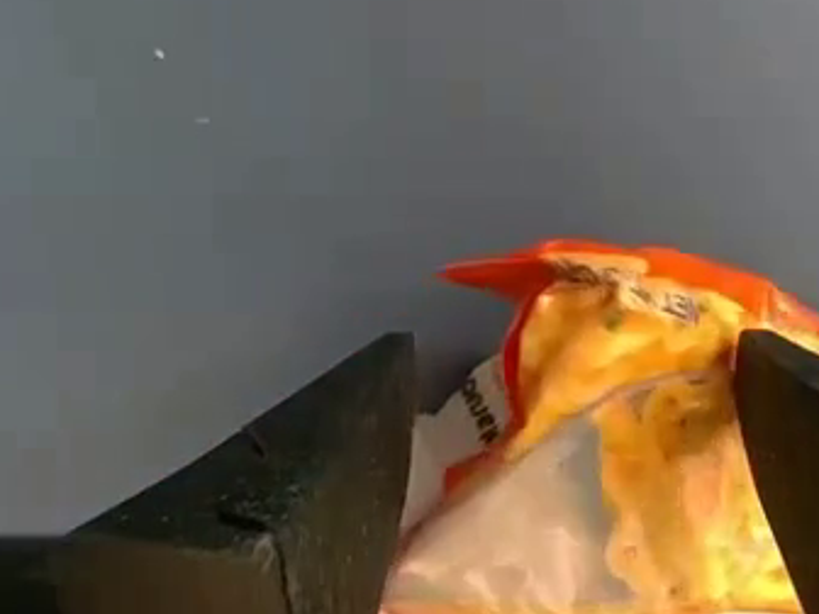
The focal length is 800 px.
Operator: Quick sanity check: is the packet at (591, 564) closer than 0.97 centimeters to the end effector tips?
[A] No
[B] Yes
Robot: A
